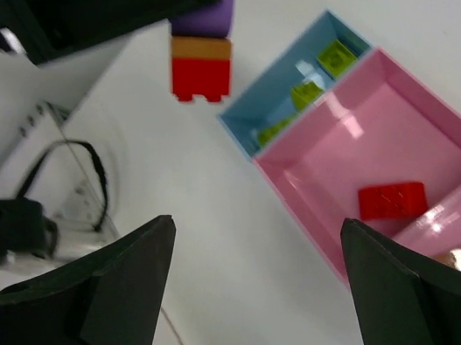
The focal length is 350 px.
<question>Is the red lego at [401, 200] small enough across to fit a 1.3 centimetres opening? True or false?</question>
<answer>False.</answer>
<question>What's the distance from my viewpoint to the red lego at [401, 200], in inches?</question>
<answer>About 12.4 inches.</answer>
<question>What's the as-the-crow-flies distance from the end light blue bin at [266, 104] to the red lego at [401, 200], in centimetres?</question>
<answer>About 19.5 centimetres.</answer>
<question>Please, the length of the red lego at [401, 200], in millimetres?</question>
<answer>About 59 millimetres.</answer>
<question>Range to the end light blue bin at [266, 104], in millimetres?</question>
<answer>About 419 millimetres.</answer>
